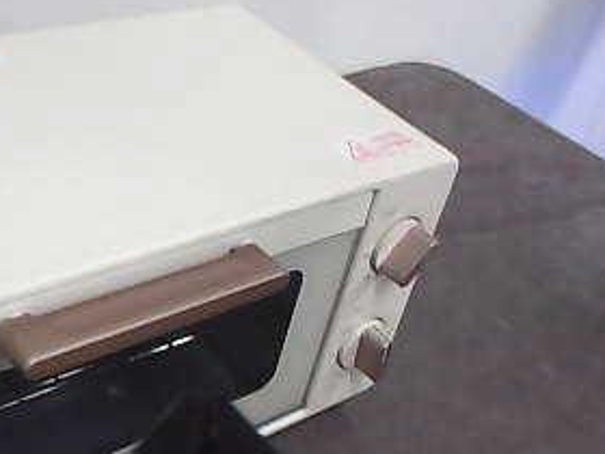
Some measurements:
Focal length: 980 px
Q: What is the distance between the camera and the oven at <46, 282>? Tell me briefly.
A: Around 0.381 m.
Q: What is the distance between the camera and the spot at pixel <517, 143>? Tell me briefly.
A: Around 1.032 m.
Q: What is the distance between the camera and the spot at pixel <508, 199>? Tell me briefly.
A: Around 0.934 m.
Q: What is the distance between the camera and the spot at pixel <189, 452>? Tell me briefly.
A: Around 0.110 m.
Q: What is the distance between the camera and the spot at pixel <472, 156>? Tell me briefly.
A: Around 0.989 m.
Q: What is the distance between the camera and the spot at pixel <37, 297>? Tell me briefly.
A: Around 0.380 m.
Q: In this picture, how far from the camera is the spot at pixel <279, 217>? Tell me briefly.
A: 0.459 m or so.
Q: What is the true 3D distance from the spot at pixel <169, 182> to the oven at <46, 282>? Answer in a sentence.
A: They're about 0.094 m apart.
